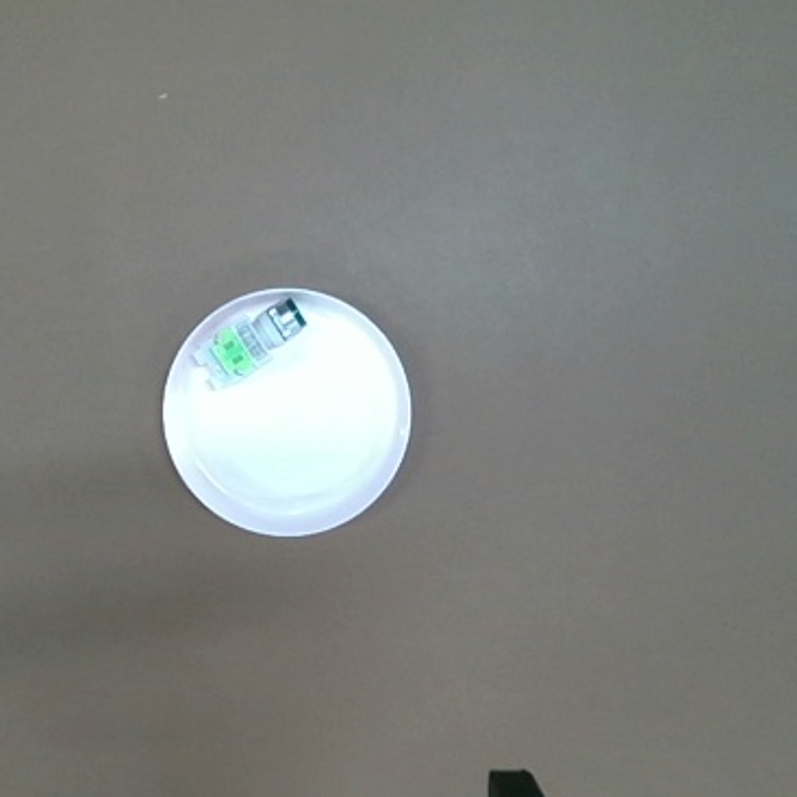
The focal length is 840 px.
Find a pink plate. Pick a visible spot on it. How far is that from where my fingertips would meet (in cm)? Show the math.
Where the fingertips would meet: pixel (240, 789), depth ≈ 16.4 cm
Pink plate: pixel (287, 413), depth ≈ 64.2 cm
Forward = object depth - fingertip depth = 64.2 - 16.4 = 47.8 cm
Right of the fingertips ≈ 0.5 cm
Down from the fingertips ≈ -11.3 cm
Total distance = sqrt(forward^2 + right^2 + down^2) = sqrt(47.8^2 + 0.5^2 + (-11.3)^2) = 49.1 cm
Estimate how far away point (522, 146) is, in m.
0.607
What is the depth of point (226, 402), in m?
0.642
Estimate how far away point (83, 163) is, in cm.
61.7
